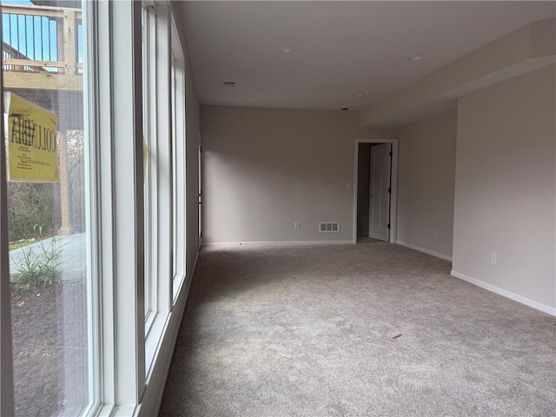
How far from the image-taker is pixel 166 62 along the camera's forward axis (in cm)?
216

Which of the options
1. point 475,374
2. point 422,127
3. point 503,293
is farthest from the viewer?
point 422,127

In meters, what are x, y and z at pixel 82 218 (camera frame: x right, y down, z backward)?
(-0.62, 0.03, -1.10)

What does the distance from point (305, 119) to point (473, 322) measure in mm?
4716

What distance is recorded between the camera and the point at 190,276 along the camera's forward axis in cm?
394

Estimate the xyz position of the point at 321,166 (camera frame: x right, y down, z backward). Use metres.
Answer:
(0.83, -0.81, -6.68)

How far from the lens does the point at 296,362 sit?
7.13 feet

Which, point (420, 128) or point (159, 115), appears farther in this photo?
point (420, 128)

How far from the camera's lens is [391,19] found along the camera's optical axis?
2.97m

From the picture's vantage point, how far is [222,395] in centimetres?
182

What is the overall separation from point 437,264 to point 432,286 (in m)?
1.24

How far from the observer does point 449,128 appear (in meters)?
5.27

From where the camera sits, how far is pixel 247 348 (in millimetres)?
2359

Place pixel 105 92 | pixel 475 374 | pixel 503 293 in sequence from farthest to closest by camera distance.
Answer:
pixel 503 293 → pixel 475 374 → pixel 105 92

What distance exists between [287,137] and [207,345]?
4819mm

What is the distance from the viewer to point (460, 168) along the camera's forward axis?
4.30m

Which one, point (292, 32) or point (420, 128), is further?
point (420, 128)

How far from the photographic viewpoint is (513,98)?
138 inches

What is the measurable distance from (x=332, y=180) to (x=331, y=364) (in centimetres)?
487

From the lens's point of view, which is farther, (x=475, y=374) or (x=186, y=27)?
(x=186, y=27)

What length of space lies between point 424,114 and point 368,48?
2.34 metres

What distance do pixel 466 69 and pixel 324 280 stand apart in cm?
281

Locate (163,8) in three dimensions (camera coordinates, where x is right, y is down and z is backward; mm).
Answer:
(-701, -1229, -2131)
